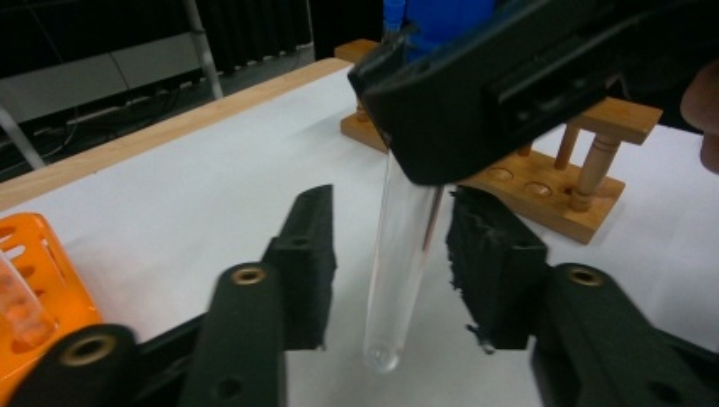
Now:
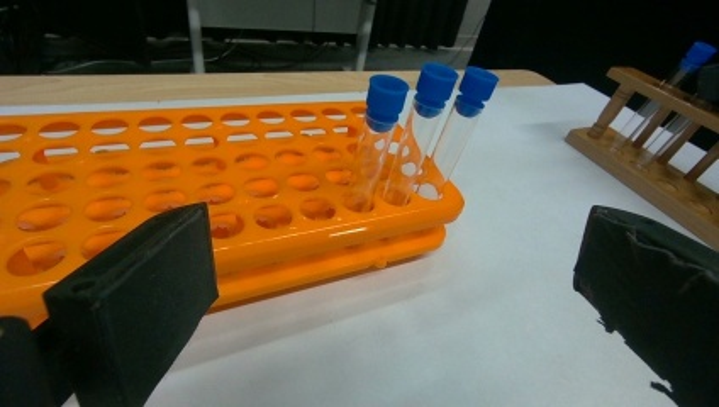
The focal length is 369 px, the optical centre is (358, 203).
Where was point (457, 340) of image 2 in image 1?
out of view
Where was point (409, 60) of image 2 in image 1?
[271, 70]
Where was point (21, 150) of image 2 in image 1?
out of view
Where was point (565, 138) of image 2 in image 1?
[341, 130]
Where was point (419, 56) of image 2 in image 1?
[281, 63]
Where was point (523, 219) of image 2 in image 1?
hidden
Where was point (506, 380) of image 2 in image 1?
out of view
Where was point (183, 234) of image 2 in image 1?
on the gripper
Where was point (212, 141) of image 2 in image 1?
out of view
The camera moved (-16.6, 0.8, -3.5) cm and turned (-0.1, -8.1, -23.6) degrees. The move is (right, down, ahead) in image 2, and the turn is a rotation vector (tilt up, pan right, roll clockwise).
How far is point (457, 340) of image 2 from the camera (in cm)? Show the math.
Match in image 1: out of view, so can't triangulate
Depth by eye ≈ 19.8 cm
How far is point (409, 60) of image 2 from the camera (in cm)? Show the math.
Match in image 1: (271, 70)
Lens distortion: small
With the camera's turn undone = (271, 70) rotated by (0.1, 8.1, 23.6) degrees = (383, 58)
Shift in x = 383 - 409 = -26 px
Pixels from centre = 383 - 358 = 25 px
Depth = (focal length · move right - pixels from centre · move ahead) / shift = (369 · (-16.6) - 25 · (-3.5)) / (-26) = (-6125.4 - (-87.5)) / (-26) = -6037.9 / (-26) = 232.2 cm
